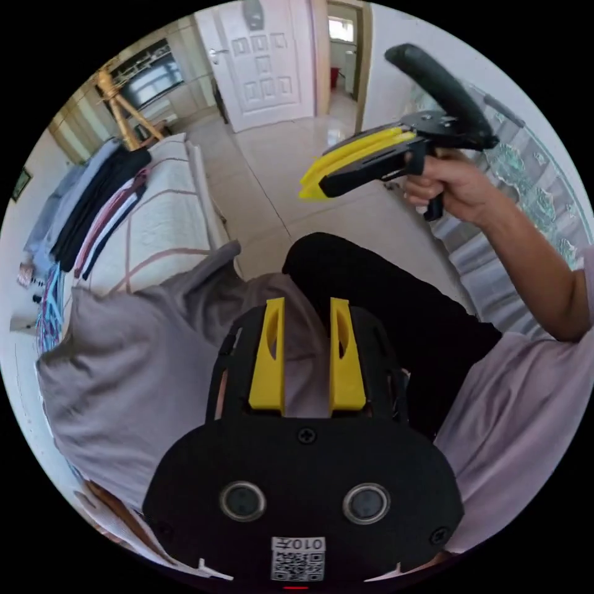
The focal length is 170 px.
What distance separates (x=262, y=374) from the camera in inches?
2.86

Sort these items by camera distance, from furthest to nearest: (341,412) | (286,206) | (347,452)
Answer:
(286,206) > (341,412) > (347,452)

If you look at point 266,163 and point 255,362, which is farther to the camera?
point 266,163

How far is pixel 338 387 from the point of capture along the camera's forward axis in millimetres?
67

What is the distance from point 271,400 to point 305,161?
1.748 metres

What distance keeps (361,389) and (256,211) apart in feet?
4.349

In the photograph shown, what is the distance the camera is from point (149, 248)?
0.319 metres

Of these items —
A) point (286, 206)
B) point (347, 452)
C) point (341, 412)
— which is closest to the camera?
point (347, 452)

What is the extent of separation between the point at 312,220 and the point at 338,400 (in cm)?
121.2

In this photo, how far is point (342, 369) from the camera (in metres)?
0.074

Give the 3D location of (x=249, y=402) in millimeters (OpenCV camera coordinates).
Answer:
(-21, 41, 62)

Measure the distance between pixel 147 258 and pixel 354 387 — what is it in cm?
47.8

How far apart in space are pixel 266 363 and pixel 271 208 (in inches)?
50.95

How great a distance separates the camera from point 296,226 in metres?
1.106

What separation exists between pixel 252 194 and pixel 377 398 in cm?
148.6

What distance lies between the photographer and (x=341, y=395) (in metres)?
0.064

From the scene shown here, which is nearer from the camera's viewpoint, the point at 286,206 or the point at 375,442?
the point at 375,442

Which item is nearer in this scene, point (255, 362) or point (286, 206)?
point (255, 362)

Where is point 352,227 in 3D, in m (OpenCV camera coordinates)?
(0.363, -0.514, 1.098)

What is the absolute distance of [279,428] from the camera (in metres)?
0.048

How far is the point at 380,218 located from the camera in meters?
1.106

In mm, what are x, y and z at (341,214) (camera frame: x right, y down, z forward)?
(291, -622, 1120)

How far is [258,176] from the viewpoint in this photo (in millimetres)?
1233
